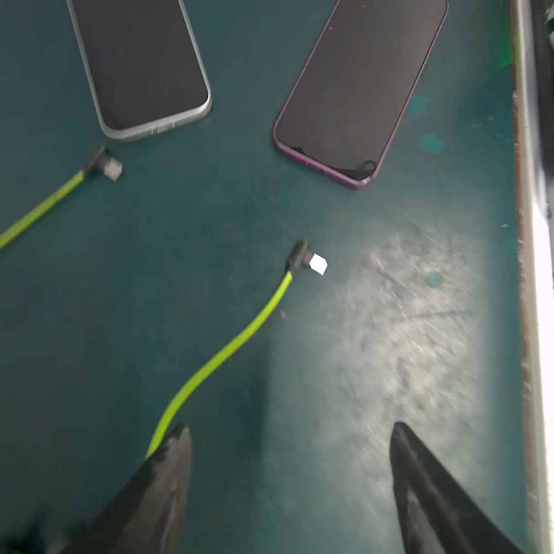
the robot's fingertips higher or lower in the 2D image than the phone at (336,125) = Lower.
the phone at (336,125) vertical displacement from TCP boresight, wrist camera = Up by 74 mm.
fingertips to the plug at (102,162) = Left by 115 mm, up by 56 mm, forward by 136 mm.
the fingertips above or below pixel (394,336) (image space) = Below.
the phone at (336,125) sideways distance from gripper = Right by 30 mm.
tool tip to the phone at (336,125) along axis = 156 mm.
